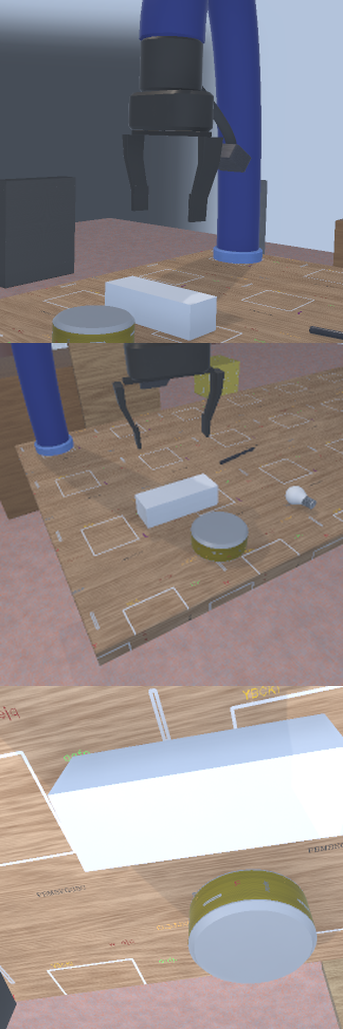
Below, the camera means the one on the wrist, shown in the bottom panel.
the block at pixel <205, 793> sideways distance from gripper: right 1 mm
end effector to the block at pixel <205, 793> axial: 88 mm
